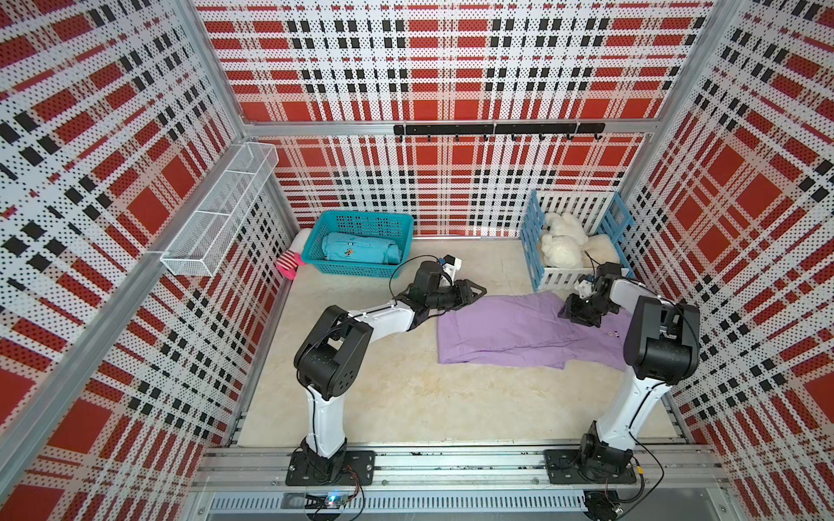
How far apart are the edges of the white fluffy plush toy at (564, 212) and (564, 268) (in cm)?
24.2
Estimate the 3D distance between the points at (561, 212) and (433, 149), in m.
0.510
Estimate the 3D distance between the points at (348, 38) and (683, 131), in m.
0.901
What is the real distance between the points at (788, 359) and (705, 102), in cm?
61.1
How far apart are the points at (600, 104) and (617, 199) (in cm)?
35.0
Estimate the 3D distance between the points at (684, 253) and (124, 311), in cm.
125.0
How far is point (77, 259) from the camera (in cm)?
50.7
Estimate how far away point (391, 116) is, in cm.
91.2
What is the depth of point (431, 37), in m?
0.763
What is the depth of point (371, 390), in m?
0.872
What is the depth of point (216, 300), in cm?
82.6
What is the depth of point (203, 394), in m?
0.775
